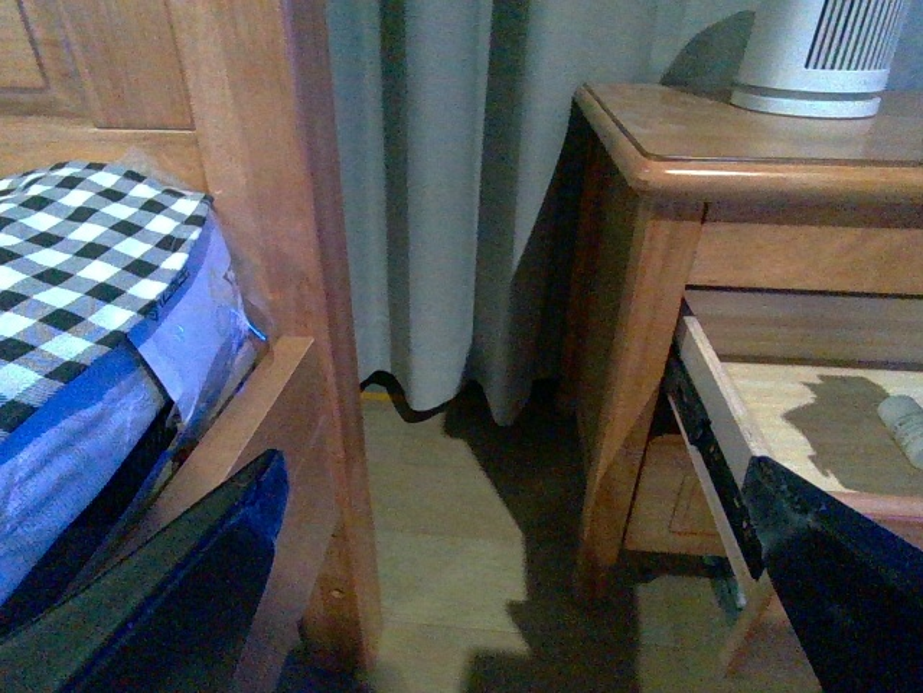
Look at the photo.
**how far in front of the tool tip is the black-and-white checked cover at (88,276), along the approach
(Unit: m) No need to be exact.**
Approximately 0.15 meters

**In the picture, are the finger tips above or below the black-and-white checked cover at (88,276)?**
Below

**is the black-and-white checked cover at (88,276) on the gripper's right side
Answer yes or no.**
No

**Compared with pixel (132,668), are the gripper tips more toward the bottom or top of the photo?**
Top

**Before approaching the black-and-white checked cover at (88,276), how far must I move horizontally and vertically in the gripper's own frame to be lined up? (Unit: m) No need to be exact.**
Left 0.16 meters, down 0.02 meters

